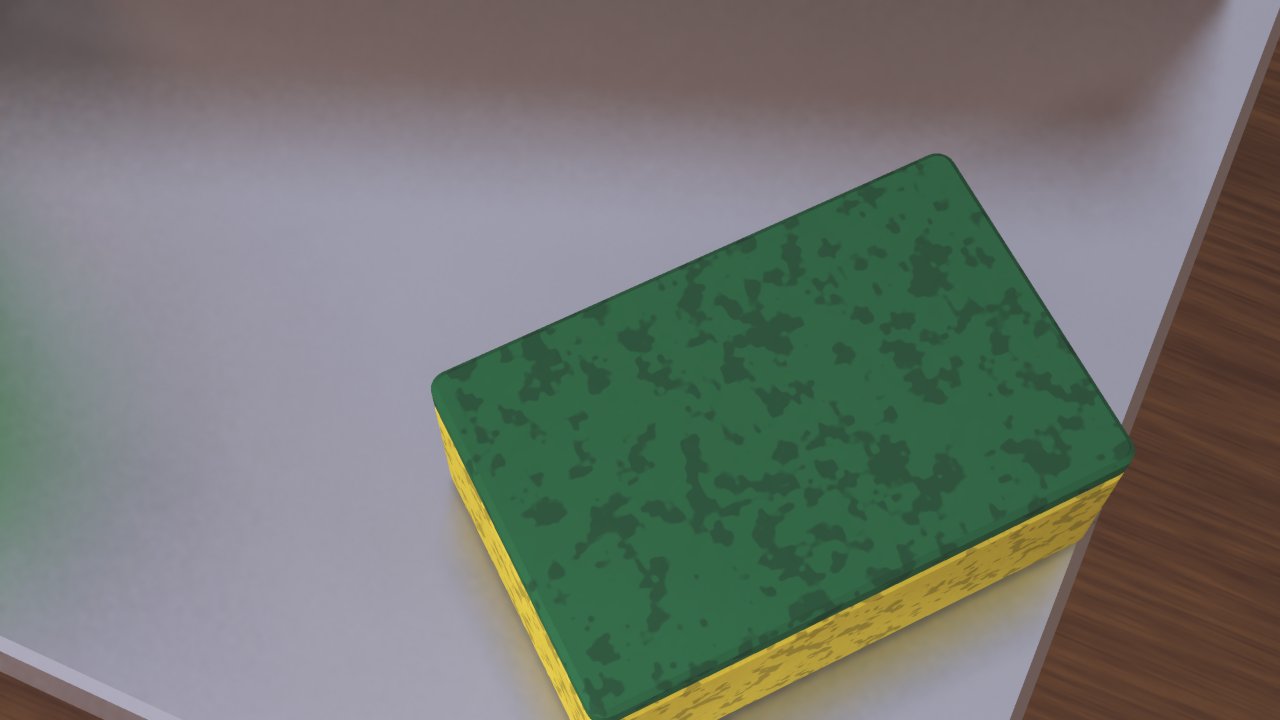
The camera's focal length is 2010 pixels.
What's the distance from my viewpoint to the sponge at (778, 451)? About 29.7 centimetres.
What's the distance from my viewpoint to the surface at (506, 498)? About 29.4 centimetres.
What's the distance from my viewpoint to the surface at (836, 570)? About 29.0 centimetres.
